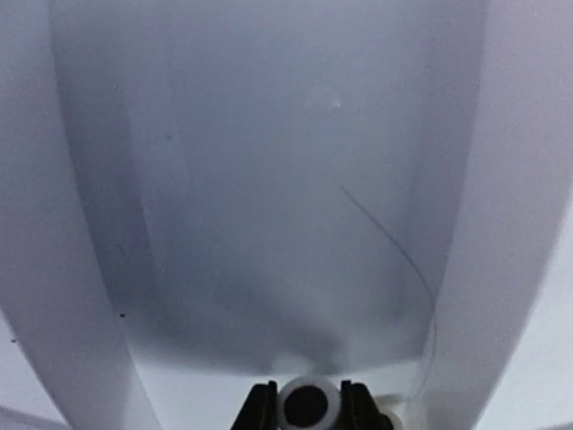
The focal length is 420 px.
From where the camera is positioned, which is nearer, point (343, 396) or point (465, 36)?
point (465, 36)

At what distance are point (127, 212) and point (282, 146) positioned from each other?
0.115 feet

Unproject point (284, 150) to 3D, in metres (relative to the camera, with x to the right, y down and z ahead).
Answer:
(0.000, -0.012, 0.074)

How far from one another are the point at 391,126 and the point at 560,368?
98 millimetres

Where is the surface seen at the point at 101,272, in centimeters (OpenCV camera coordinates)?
(-4.3, 1.4, 9.1)

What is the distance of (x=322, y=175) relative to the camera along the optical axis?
0.076 meters

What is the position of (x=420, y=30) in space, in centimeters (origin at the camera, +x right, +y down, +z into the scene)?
(2.2, -3.0, 6.1)

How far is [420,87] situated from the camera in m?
0.066

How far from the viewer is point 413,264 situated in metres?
0.085

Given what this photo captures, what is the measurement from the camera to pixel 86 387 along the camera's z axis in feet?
0.265

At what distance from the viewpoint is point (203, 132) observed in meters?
0.073

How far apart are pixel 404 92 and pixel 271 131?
24 mm

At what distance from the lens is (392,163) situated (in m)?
0.074

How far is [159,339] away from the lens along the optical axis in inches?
3.98

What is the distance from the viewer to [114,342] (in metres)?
0.097

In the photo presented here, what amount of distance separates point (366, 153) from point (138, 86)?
4.3cm

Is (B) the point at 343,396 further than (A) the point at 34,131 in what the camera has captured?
Yes

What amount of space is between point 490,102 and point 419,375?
7.5cm

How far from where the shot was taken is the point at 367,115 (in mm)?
70

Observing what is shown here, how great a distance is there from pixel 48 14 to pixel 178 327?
7.5 cm
